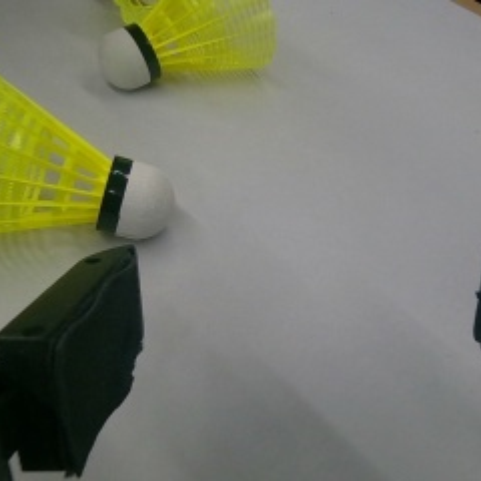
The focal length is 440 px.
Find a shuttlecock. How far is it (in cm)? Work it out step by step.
Location: (193, 35)
Endpoints: (101, 52), (272, 23)
Apparent size = √((272 - 101)² + (52 - 23)²) = 173 px
Actual size ≈ 8.3 cm
Distance = focal length · actual size / apparent size = 440 · 8.3 / 173 = 21.1 cm
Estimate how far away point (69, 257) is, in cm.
14.8
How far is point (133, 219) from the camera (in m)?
0.143
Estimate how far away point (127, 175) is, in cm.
14.0
